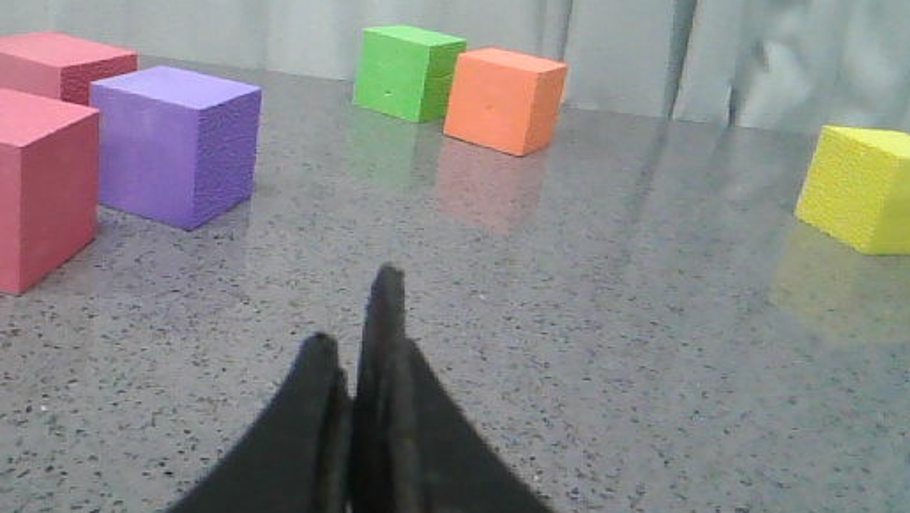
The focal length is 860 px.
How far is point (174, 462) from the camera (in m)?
0.256
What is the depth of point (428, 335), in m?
0.347
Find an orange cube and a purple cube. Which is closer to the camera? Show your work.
Orange cube: pixel (506, 94), depth ≈ 59.6 cm
Purple cube: pixel (177, 126), depth ≈ 39.7 cm
Depths: 39.7 < 59.6
Answer: purple cube
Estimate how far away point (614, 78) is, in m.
0.768
